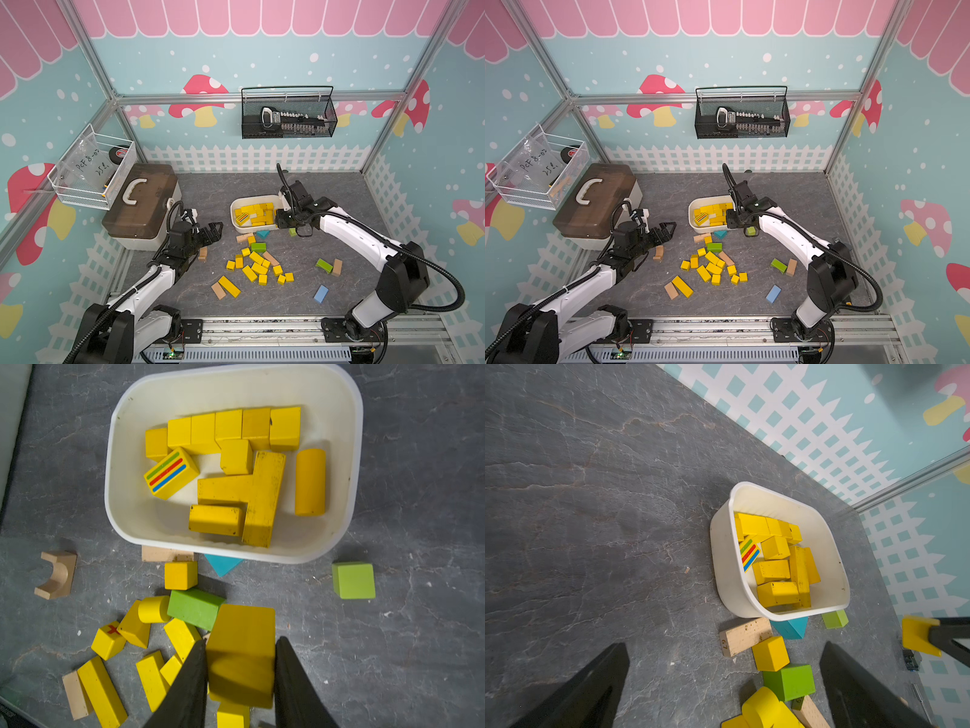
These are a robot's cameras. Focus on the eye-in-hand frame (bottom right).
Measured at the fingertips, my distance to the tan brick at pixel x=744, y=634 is 0.155m.
